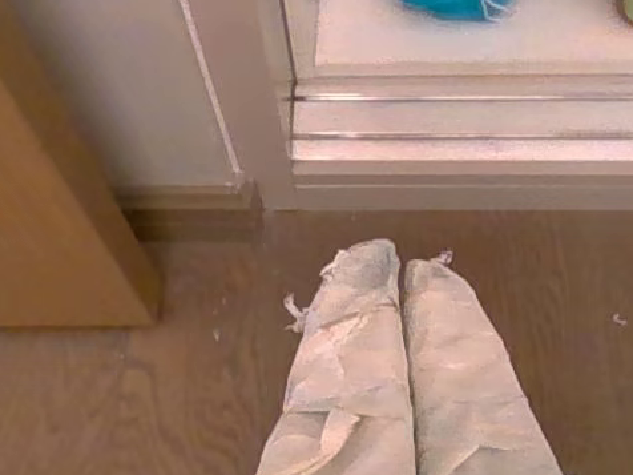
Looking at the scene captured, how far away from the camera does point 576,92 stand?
2.700ft

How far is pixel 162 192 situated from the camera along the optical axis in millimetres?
815

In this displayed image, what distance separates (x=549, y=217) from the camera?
33.37 inches

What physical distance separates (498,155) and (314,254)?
196 millimetres

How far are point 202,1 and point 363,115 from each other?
256 millimetres

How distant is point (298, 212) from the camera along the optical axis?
2.872ft

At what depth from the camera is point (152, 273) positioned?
786mm

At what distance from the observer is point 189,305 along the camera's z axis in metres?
0.83

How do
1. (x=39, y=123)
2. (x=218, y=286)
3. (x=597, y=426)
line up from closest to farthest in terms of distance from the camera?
1. (x=39, y=123)
2. (x=597, y=426)
3. (x=218, y=286)

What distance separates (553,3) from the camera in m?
0.86

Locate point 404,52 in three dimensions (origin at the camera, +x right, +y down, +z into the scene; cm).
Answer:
(8.5, -17.6, 85.0)

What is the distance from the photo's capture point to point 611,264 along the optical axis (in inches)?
32.20

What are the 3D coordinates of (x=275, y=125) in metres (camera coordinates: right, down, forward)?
(-0.035, -0.095, 0.755)

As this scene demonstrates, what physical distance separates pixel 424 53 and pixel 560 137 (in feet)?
0.50

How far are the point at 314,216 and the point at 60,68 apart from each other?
0.995ft

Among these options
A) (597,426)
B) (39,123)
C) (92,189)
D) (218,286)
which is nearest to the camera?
(39,123)

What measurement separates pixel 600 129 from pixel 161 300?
1.446 ft

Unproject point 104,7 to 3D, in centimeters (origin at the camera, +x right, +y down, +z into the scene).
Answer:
(-14.7, -15.8, 61.0)

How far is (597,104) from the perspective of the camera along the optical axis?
2.675ft

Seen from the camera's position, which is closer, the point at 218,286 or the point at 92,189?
the point at 92,189

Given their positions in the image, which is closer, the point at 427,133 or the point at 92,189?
the point at 92,189

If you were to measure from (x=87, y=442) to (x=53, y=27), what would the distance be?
36.7 cm
